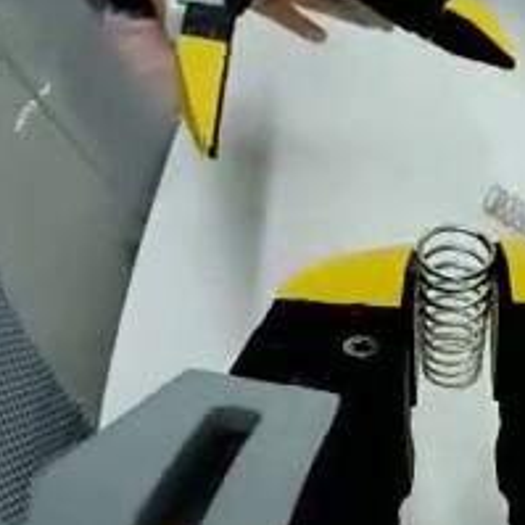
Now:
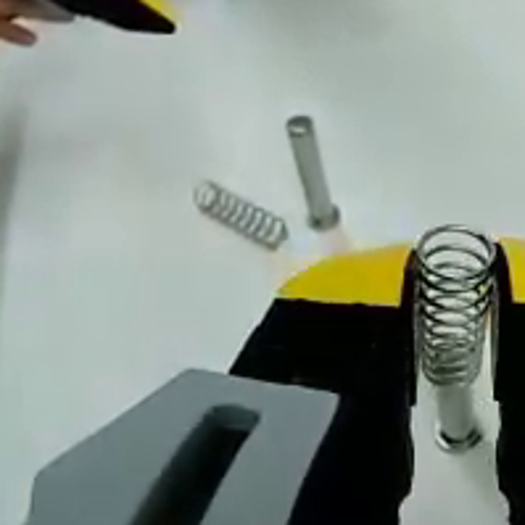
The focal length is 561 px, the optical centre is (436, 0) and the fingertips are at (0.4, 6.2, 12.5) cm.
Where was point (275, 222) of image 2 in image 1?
out of view
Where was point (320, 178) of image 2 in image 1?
out of view
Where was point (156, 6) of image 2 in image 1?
[495, 38]
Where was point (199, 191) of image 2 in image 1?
[489, 194]
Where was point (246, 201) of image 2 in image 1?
out of view
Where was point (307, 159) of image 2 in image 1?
out of view
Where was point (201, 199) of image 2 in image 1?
[489, 201]
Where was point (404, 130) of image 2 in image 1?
out of view
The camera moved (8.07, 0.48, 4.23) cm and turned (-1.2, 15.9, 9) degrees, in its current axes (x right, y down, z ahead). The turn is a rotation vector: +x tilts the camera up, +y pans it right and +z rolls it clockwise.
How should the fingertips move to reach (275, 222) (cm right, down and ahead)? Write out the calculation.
In image 1: out of view, so can't triangulate
Depth by eye: about 23.6 cm
Right of the camera: about -7.4 cm
Down from the camera: about 10.2 cm
From the fingertips = (right, down, depth) - fingertips = (-7.4, 10.2, 23.6) - (0.4, 6.2, 12.5) = (-7.8, 4.0, 11.1) cm
Between the fingers? no
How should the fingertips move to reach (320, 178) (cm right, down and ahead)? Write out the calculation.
In image 1: out of view, so can't triangulate
Depth by eye: about 23.3 cm
Right of the camera: about -5.1 cm
Down from the camera: about 7.8 cm
From the fingertips = (right, down, depth) - fingertips = (-5.1, 7.8, 23.3) - (0.4, 6.2, 12.5) = (-5.5, 1.6, 10.8) cm
Between the fingers? no
